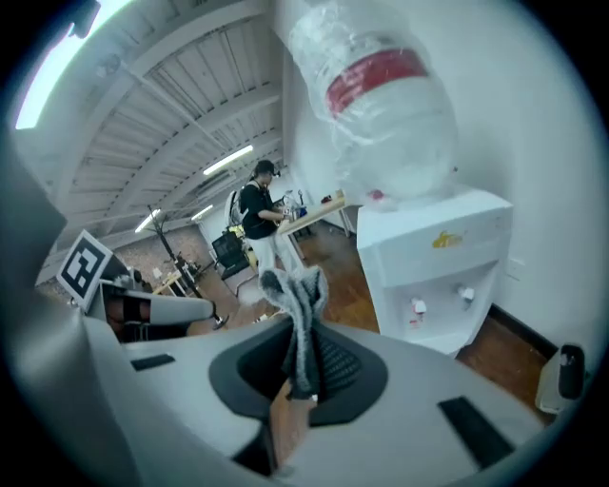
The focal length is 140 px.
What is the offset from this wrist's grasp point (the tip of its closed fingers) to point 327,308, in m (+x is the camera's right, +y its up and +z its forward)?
(0.232, -0.541, 1.086)

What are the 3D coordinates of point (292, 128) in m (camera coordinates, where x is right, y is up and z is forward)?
(-0.191, 2.194, 2.348)

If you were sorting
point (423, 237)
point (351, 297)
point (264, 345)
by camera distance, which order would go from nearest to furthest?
point (264, 345) → point (423, 237) → point (351, 297)

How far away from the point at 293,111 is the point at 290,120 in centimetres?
33.1

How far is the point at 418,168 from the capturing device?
0.640 ft

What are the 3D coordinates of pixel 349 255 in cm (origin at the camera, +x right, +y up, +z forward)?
(63.1, -18.1, 185.2)

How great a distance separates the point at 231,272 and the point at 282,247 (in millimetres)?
1050

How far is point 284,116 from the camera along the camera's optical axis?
2.25 metres

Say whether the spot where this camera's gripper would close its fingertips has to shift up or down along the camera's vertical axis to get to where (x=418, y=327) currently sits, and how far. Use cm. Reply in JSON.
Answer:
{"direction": "down", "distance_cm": 18.9}

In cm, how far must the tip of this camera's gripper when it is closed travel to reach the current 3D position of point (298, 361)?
4.3

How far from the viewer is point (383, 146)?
201 millimetres

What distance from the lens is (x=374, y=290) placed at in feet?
0.90

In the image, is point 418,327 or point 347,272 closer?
point 418,327

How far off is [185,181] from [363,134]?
491.3 cm

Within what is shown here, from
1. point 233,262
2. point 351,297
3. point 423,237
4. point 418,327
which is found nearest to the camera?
point 423,237

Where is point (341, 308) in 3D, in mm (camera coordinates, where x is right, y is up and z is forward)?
(328, -568, 1127)

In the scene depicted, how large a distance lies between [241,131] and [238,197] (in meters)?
2.56

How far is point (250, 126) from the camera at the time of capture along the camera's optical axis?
2.67 metres

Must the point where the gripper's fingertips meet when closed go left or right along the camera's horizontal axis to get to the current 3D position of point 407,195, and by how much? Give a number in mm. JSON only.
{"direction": "right", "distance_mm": 210}

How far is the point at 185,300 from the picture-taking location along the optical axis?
137 millimetres

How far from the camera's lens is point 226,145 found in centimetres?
290.9

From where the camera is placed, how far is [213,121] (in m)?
1.74

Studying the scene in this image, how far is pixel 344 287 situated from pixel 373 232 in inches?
48.51

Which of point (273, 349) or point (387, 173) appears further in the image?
point (387, 173)

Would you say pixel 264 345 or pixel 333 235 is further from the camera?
pixel 333 235

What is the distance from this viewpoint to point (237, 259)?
2256 mm

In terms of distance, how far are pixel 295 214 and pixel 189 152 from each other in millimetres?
3031
